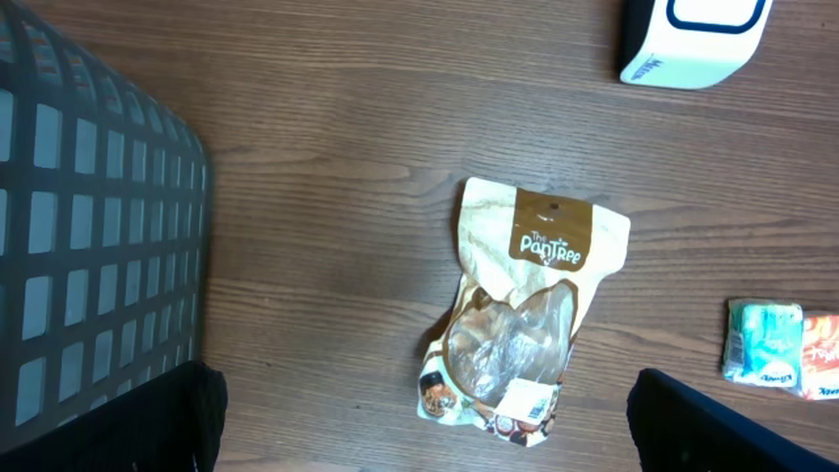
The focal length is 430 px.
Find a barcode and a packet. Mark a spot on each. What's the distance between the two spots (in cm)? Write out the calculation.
Barcode: at (538, 411), depth: about 37.3 cm
Packet: at (543, 243), depth: about 35.3 cm
Gap in the image plane: about 14.8 cm
Depth gap = 37.3 - 35.3 = 2.0 cm
Straight-line distance = sqrt(gap in the image plane^2 + depth gap^2) = sqrt(14.8^2 + 2.0^2) = 14.9 cm
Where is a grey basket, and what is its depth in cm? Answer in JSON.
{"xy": [106, 177], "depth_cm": 22.4}
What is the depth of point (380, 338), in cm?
39.7
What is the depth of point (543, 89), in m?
0.393
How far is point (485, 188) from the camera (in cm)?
37.0
